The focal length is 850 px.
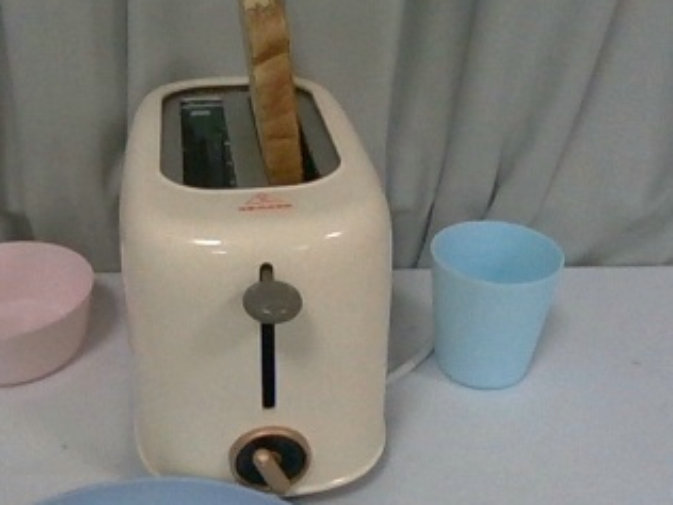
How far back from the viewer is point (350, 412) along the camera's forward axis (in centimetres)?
41.1

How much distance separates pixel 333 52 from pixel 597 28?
161 millimetres

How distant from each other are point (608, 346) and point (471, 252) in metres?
0.12

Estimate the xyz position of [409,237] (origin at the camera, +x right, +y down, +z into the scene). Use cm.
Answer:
(5.2, -1.1, 62.9)

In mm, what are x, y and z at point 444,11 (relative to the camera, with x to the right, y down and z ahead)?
(65, -149, 539)

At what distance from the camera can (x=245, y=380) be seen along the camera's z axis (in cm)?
38.6

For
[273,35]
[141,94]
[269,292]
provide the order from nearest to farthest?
[269,292]
[273,35]
[141,94]

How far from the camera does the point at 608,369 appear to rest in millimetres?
563

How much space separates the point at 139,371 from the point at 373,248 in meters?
0.13

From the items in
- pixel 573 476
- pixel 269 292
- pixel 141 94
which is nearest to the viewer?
pixel 269 292

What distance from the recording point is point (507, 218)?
61.7 centimetres

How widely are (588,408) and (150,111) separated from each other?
1.033 feet

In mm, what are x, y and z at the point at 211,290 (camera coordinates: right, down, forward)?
(-55, 17, 366)

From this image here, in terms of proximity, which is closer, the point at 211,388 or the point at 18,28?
the point at 211,388

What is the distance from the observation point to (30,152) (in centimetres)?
54.1

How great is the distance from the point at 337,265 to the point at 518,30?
0.782 ft

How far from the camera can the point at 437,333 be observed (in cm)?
54.1

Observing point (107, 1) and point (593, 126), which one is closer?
point (107, 1)

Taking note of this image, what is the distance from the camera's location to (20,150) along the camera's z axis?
542mm

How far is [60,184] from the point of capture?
1.828 feet

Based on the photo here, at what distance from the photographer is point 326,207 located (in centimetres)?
38.3

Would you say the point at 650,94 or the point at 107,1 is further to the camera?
the point at 650,94

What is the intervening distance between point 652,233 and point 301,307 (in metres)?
0.39
